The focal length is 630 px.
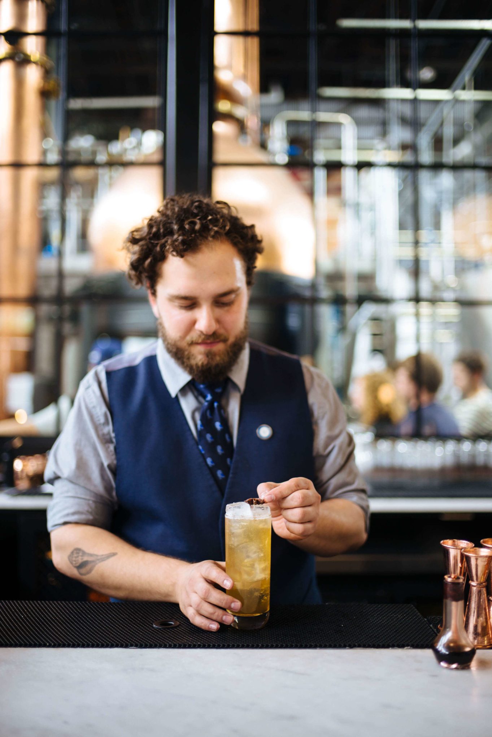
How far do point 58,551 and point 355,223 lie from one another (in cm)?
775

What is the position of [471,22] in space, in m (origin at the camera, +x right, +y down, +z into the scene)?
(1.82, -2.79, 5.06)

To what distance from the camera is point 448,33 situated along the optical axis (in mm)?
2912

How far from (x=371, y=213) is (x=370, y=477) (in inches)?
256

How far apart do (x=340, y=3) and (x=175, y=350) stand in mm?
5598

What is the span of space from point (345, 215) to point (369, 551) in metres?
6.61

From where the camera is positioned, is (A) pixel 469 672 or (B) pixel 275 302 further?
(B) pixel 275 302

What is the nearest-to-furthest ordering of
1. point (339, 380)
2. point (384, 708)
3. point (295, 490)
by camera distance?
point (384, 708), point (295, 490), point (339, 380)

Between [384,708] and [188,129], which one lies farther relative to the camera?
[188,129]

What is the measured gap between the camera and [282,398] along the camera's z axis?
1.45 metres

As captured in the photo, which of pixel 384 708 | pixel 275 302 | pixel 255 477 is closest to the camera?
pixel 384 708

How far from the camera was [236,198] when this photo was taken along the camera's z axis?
218cm

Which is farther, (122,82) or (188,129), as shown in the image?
(122,82)

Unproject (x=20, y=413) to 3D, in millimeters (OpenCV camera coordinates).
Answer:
(-1221, 246, 3398)

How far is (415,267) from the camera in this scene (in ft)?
10.2

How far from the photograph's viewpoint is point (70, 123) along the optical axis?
333 inches

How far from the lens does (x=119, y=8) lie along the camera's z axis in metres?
6.07

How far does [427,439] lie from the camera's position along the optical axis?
3.11 metres

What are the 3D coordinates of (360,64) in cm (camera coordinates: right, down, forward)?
(130, -347, 717)

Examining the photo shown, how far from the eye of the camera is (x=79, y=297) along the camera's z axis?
3.06 m

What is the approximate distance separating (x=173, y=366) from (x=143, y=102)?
7321 millimetres

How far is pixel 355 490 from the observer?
1.43m

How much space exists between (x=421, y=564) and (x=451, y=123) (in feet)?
23.5
